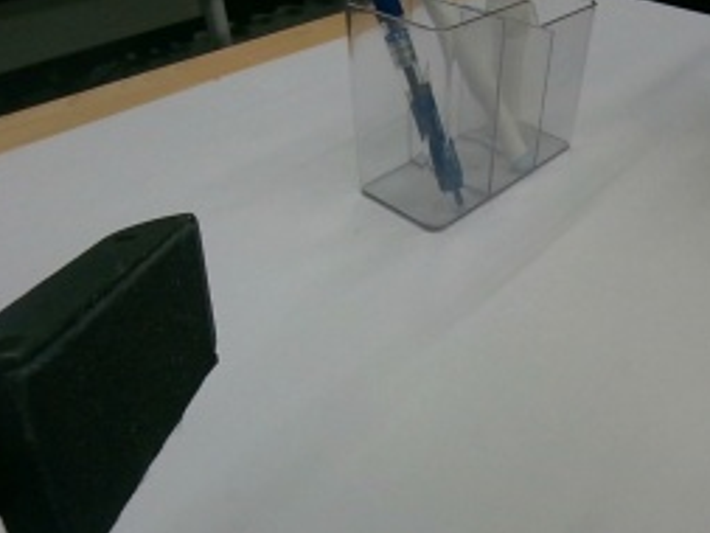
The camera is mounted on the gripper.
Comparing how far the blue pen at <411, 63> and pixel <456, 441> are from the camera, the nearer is pixel <456, 441>.
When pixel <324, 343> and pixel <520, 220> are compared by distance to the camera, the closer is pixel <324, 343>.
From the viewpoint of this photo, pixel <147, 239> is 8 cm away.
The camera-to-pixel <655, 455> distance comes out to 20 cm.
